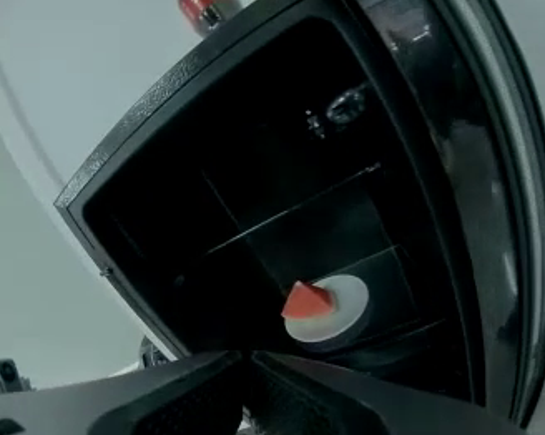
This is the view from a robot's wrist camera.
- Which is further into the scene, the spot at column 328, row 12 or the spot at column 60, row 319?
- the spot at column 60, row 319
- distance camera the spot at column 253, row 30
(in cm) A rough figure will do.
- 17 cm
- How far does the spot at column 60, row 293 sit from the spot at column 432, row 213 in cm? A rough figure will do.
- 111 cm
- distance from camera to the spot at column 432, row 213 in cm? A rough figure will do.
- 20 cm
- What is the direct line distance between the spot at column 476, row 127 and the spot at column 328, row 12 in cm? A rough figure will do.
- 13 cm
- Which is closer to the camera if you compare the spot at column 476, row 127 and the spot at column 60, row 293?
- the spot at column 476, row 127
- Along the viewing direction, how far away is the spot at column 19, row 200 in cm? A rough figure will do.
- 62 cm
